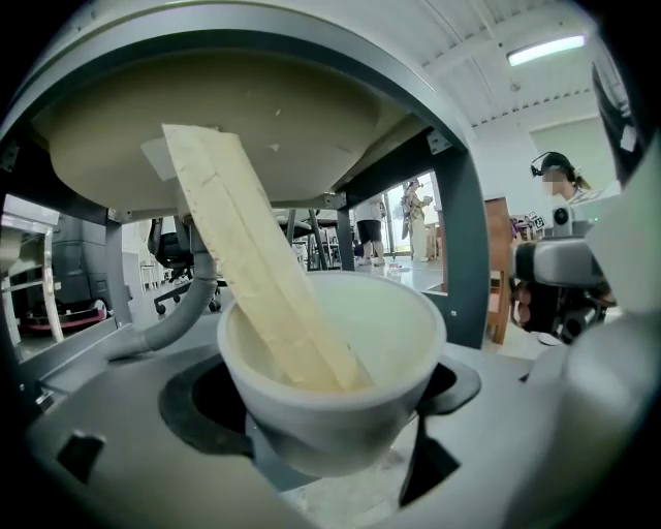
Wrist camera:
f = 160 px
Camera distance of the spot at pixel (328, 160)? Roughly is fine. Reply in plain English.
Along the camera's viewing axis, the spot at pixel (328, 160) is 19 centimetres out.
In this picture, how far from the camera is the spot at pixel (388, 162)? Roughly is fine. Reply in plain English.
From the lens, the spot at pixel (388, 162) is about 29 centimetres away.
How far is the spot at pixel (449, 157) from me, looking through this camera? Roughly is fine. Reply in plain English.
The depth of the spot at pixel (449, 157) is 18 centimetres.
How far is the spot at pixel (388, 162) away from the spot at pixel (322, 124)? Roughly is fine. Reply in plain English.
Between the spot at pixel (388, 162) and the spot at pixel (322, 124), the distance is 22 centimetres.
